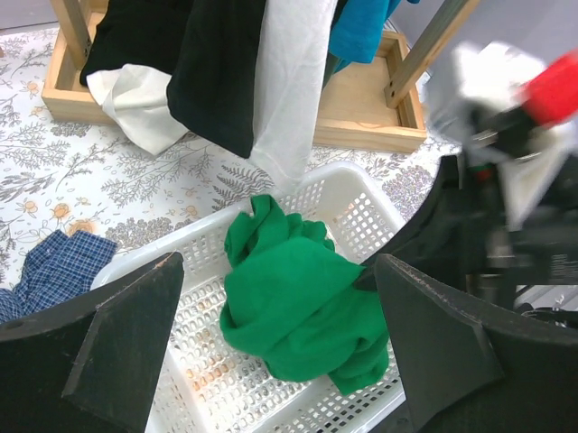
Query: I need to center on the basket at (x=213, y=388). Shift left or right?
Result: left
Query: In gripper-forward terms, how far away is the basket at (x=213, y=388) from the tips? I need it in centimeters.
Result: 3.0
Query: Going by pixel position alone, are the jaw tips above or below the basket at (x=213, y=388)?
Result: above
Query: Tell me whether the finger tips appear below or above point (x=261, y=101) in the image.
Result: below
